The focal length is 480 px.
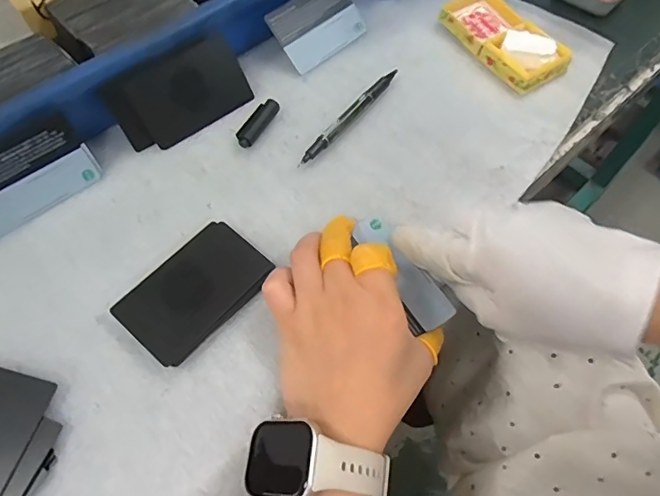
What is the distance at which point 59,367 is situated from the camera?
0.915 feet

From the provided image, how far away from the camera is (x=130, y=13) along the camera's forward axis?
353 millimetres

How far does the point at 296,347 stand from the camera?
0.27 m

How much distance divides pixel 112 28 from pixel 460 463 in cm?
48.1

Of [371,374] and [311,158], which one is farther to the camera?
[311,158]

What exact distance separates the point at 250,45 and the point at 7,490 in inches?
13.84

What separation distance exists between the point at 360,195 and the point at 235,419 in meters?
0.17

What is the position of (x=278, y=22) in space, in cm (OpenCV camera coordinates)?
(-4.2, -18.3, 39.1)

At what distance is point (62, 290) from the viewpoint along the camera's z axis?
30.6cm

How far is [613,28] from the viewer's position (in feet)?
1.43

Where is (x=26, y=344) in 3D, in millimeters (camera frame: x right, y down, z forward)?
(-181, 57, 286)

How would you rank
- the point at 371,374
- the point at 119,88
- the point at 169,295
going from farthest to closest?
1. the point at 119,88
2. the point at 169,295
3. the point at 371,374

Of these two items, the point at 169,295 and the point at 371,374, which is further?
the point at 169,295

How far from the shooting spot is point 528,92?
0.39 metres

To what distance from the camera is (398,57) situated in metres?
0.41

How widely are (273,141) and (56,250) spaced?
0.550 ft

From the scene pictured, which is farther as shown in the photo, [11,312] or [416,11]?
[416,11]

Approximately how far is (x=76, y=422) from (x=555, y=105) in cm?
40.2

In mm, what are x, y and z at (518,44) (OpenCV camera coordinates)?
(153, -166, 391)

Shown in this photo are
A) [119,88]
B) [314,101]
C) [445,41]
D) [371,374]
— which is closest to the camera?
[371,374]

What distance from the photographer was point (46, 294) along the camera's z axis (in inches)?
11.98

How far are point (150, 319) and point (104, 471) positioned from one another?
0.08 m

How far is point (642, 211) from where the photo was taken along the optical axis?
1.38 m
